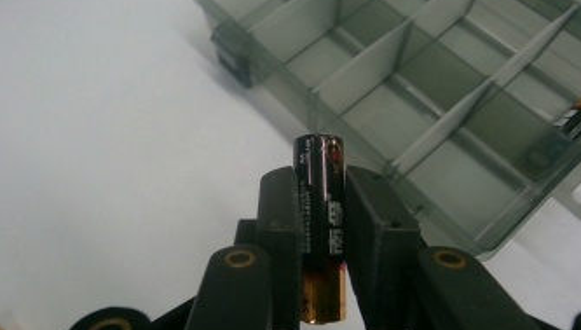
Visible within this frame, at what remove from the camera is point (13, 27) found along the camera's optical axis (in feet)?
0.835

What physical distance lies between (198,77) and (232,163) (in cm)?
6.2

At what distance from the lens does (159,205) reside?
199mm

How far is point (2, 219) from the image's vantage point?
0.653 ft

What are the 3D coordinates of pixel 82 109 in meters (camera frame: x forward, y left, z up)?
(0.225, 0.124, 0.033)

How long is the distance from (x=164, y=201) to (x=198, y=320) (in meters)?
0.154

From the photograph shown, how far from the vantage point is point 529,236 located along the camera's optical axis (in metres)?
0.184

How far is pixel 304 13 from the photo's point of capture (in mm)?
210

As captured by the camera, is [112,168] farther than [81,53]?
No

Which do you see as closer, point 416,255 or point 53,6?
point 416,255

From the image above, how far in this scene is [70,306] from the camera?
17.9 cm

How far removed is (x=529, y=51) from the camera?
0.190m

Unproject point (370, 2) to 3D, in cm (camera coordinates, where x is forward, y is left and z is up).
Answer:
(20.3, -4.2, 8.5)

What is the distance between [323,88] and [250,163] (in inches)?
2.29

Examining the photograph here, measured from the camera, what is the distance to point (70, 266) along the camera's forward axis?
18.7 centimetres

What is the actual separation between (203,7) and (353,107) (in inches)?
3.88

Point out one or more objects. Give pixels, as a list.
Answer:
- clear smoke-grey plastic compartment box (440,88)

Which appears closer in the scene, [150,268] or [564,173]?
[564,173]
